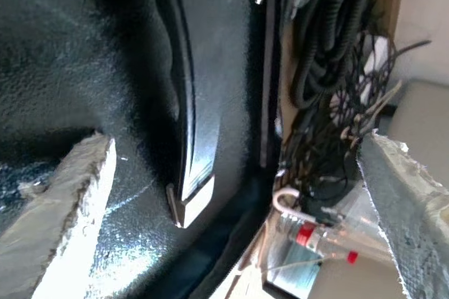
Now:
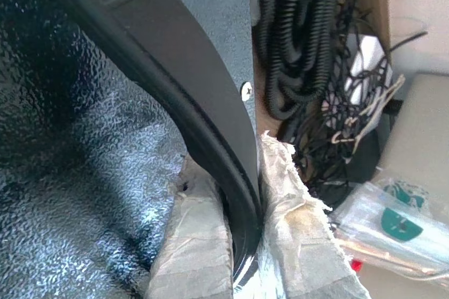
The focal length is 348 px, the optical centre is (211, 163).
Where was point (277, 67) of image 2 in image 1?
[313, 53]
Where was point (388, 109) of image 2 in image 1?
[383, 114]
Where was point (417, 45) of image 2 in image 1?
[419, 53]
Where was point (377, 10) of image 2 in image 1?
[388, 15]
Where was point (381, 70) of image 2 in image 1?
[386, 72]
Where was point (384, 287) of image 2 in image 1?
[377, 280]
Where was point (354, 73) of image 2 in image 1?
[366, 71]
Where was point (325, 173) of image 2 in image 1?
[321, 168]
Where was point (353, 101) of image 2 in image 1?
[362, 98]
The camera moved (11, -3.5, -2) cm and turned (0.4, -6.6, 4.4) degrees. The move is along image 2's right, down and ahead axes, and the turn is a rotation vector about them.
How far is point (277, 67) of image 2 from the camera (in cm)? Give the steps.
In image 1: (313, 53)
Lens distortion: small
With the camera's turn undone = (313, 53) rotated by (-0.4, 6.6, -4.4) degrees = (349, 42)
Parallax in x = 349 - 277 = 72 px
Pixels from centre = 349 - 211 = 138 px
Depth = (focal length · move right - pixels from centre · move ahead) / parallax = (348 · 11 - 138 · (-2)) / 72 = (3828 - (-276)) / 72 = 4104 / 72 = 57.0 cm
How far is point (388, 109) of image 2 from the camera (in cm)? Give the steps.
In image 1: (383, 114)
Lens distortion: small
With the camera's turn undone = (383, 114) rotated by (-0.4, 6.6, -4.4) degrees = (431, 98)
Parallax in x = 431 - 388 = 43 px
Pixels from centre = 431 - 211 = 220 px
Depth = (focal length · move right - pixels from centre · move ahead) / parallax = (348 · 11 - 220 · (-2)) / 43 = (3828 - (-440)) / 43 = 4268 / 43 = 99.3 cm
